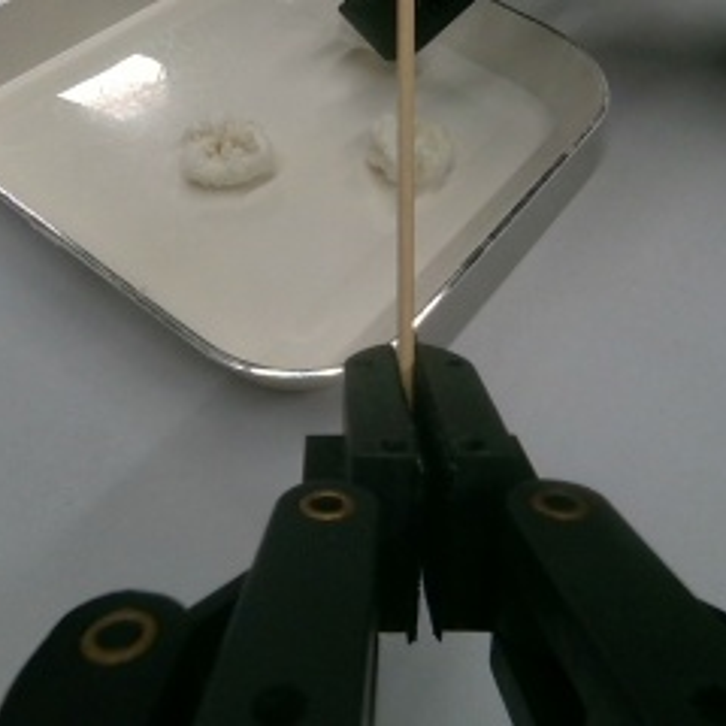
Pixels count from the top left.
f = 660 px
Prompt: In this picture, how far from the camera is the tray at x=58, y=89? Measure in metres. Digits only.
Response: 0.190

Prompt: Ignore everything else; how wide is the white puff at x=228, y=158? Measure in metres. Digits only.
Response: 0.023

Prompt: Between the tray at x=58, y=89 and the white puff at x=228, y=158, what's the distance? Measure in metres. Digits only.
Response: 0.063

